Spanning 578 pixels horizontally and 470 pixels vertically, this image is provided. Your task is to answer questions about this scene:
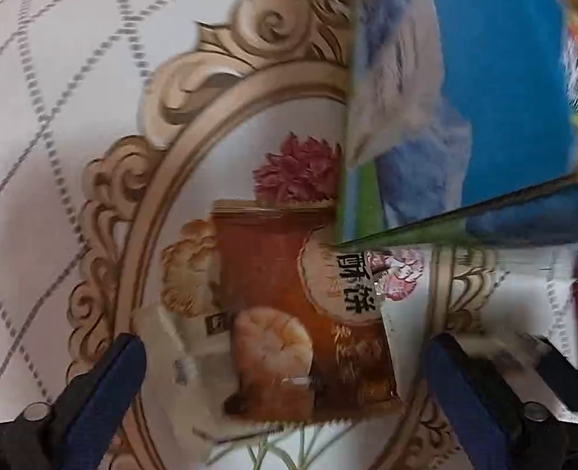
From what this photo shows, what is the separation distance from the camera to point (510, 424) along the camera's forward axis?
64mm

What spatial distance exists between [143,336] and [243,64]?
0.387ft

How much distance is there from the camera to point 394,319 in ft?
0.507

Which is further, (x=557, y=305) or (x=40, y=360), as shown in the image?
(x=557, y=305)

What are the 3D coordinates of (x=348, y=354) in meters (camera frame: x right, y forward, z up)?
(0.022, 0.128, -0.044)

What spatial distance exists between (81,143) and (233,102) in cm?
6.7

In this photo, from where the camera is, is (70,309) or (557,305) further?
(557,305)

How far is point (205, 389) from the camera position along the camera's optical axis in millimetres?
128

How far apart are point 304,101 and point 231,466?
16.1cm

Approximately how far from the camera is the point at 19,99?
128 mm

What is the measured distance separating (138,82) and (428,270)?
15.4 cm

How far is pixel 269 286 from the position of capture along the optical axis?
5.10 inches

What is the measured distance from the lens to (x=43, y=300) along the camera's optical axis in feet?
0.425

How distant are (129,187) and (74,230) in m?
0.031

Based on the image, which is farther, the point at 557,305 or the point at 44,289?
the point at 557,305

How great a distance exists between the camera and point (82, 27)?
131mm

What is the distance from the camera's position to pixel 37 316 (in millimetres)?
129

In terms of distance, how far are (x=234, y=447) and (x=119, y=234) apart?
103 mm

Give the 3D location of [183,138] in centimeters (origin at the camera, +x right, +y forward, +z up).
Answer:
(-4.2, 13.5, 3.8)

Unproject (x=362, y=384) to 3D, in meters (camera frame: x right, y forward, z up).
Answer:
(0.028, 0.126, -0.056)

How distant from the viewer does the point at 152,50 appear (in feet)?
0.437
